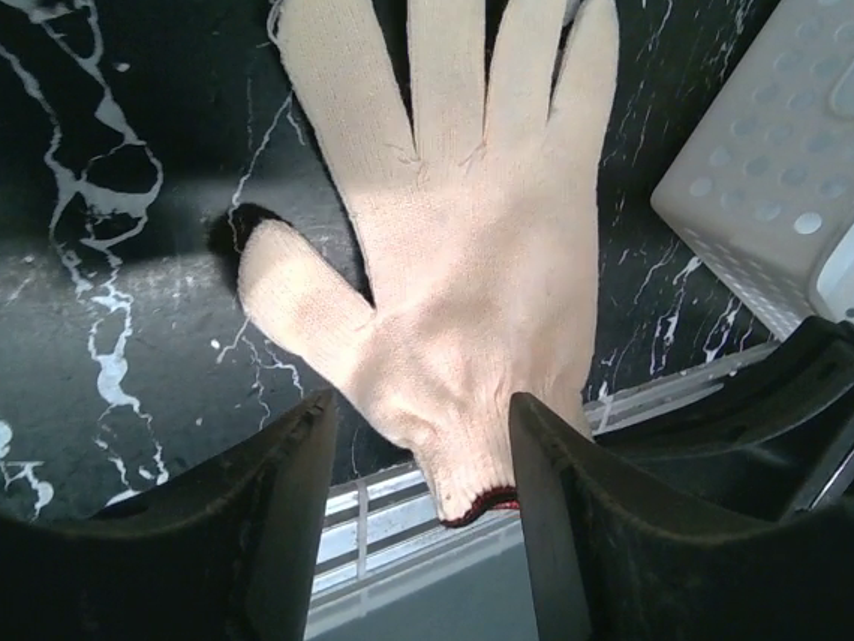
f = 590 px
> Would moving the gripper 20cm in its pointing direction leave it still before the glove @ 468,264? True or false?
False
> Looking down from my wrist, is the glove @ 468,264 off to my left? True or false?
False
